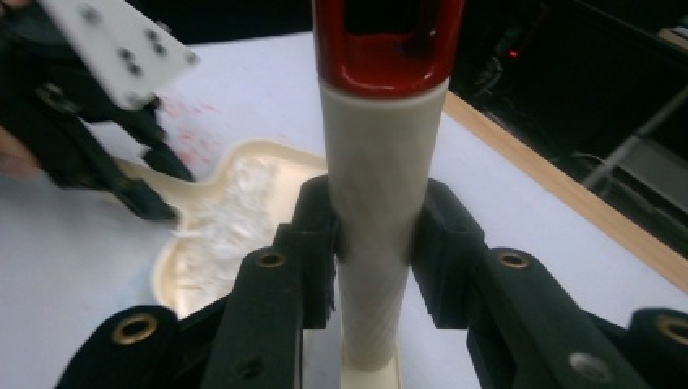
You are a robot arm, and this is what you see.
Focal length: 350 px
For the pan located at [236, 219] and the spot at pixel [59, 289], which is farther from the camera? pan located at [236, 219]
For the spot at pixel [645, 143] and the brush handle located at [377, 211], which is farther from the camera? spot at pixel [645, 143]
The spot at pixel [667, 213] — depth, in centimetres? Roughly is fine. 151
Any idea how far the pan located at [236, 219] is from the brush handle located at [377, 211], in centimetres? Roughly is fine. 22
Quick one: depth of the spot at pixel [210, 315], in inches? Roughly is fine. 3
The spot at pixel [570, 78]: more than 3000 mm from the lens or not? Nope.
